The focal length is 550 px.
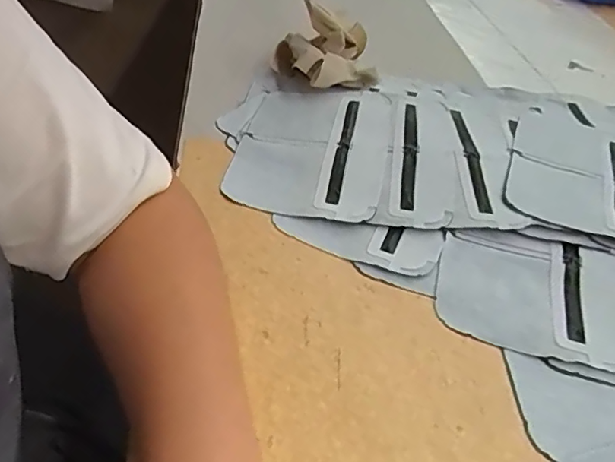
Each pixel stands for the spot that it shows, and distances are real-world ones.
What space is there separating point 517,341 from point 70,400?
0.321 m

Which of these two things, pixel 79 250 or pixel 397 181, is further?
pixel 397 181

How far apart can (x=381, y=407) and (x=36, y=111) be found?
0.797ft

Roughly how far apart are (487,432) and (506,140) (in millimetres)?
306

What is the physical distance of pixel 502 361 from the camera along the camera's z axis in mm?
364

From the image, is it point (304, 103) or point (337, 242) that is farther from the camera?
point (304, 103)

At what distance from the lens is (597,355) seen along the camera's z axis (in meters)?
0.364

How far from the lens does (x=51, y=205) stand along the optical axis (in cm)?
25.6

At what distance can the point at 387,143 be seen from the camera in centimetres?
49.5

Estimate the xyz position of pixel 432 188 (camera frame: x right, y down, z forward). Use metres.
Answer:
(0.105, -0.036, 0.466)

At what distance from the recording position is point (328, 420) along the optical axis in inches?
12.33

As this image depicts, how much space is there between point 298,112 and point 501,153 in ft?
0.642

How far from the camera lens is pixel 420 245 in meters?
0.424

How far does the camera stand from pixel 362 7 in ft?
2.865

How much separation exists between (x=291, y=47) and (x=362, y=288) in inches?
12.90

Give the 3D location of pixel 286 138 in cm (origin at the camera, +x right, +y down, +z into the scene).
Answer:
(-1.9, -8.6, 50.4)

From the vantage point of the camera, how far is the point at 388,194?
451 mm

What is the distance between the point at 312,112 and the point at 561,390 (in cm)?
32.5

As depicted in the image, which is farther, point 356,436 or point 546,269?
point 546,269

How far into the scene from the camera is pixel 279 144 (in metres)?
0.499

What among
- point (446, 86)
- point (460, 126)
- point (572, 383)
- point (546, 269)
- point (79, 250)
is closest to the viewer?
point (79, 250)

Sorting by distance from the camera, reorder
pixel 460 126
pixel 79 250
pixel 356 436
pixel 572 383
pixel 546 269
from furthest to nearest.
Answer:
pixel 460 126 → pixel 546 269 → pixel 572 383 → pixel 356 436 → pixel 79 250

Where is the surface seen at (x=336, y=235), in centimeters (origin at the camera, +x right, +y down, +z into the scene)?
(2.2, 0.3, 43.0)
